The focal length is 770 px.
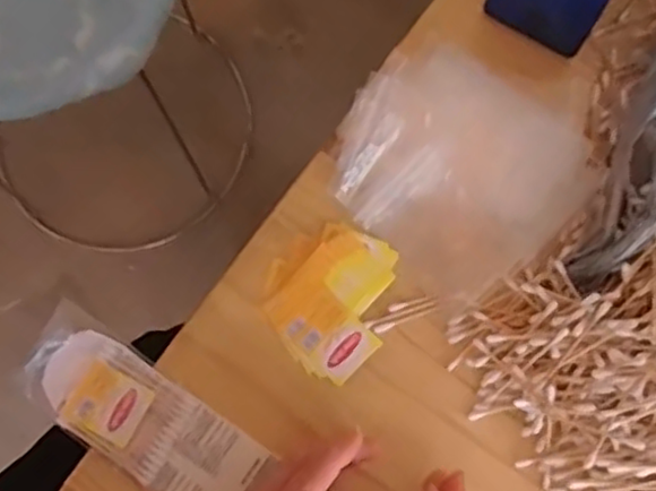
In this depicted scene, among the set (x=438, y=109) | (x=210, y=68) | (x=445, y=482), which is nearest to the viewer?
(x=445, y=482)

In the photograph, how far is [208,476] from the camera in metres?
0.46

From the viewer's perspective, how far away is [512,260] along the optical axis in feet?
1.54

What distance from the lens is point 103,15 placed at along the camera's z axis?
2.041ft

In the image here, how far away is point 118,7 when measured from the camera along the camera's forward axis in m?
0.62

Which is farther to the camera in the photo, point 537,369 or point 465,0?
point 465,0

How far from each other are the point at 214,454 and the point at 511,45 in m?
0.34

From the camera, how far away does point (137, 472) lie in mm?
463

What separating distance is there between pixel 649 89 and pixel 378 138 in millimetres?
162

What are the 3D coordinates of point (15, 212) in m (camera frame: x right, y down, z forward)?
(-0.406, -0.043, 0.998)

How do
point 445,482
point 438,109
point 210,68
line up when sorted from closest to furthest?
1. point 445,482
2. point 438,109
3. point 210,68

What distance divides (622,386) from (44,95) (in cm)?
46.9

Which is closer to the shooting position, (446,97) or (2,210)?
(446,97)

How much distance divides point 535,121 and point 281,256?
17.9 cm

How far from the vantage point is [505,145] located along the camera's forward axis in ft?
1.57

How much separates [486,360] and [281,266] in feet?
0.47

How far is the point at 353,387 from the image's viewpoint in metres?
0.48

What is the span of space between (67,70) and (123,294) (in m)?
0.44

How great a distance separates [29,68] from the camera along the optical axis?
1.990ft

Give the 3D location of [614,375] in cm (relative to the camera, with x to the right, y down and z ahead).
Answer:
(16.6, 7.5, 44.3)

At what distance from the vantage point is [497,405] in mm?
472

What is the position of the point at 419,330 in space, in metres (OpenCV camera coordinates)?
(0.057, 0.054, 0.483)
